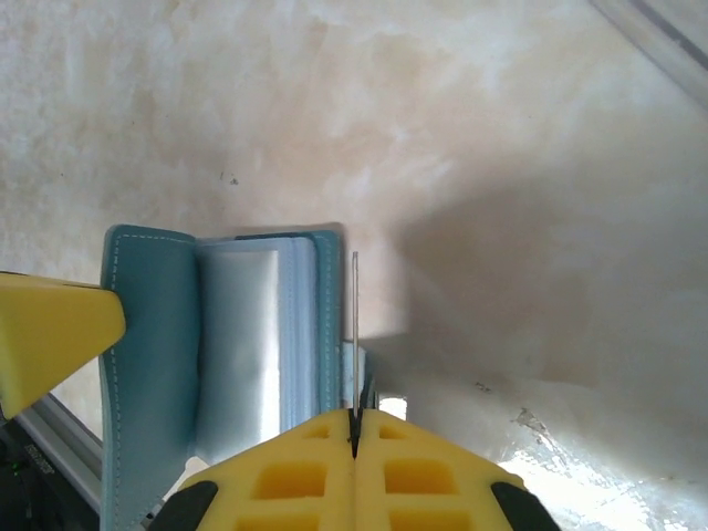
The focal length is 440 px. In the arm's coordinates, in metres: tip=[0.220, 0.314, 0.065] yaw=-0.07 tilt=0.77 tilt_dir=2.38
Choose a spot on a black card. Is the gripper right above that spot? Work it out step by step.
Black card: at (354, 321)
Spot straight below the gripper: (459, 383)
Offset right in the image: about -0.036 m
Offset up in the image: about 0.019 m
Image right, in the arm's axes = (cos(yaw), sin(yaw)) = (cos(-0.07), sin(-0.07)) = (0.998, -0.070)
Image up, in the arm's axes = (-sin(yaw), cos(yaw)) = (0.070, 0.998)
Move = offset right * image right + offset up * image up = -0.036 * (0.998, -0.070) + 0.019 * (0.070, 0.998) = (-0.035, 0.021) m
New position = tip + move = (0.220, 0.314) + (-0.035, 0.021) = (0.185, 0.335) m
Length of the move = sqrt((-0.035)^2 + 0.021^2) = 0.041 m
Lined up (within 0.02 m)? 0.041 >= 0.02, so no
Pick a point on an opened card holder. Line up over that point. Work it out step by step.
Opened card holder: at (156, 333)
Spot straight below the gripper: (459, 383)
Offset right in the image: about -0.096 m
Offset up in the image: about 0.013 m
Image right, in the arm's axes = (cos(yaw), sin(yaw)) = (cos(-0.07), sin(-0.07)) = (0.998, -0.070)
Image up, in the arm's axes = (-sin(yaw), cos(yaw)) = (0.070, 0.998)
Move = offset right * image right + offset up * image up = -0.096 * (0.998, -0.070) + 0.013 * (0.070, 0.998) = (-0.095, 0.020) m
New position = tip + move = (0.220, 0.314) + (-0.095, 0.020) = (0.125, 0.334) m
Length of the move = sqrt((-0.095)^2 + 0.020^2) = 0.097 m
Lined up before moving (within 0.02 m)? 0.097 >= 0.02, so no
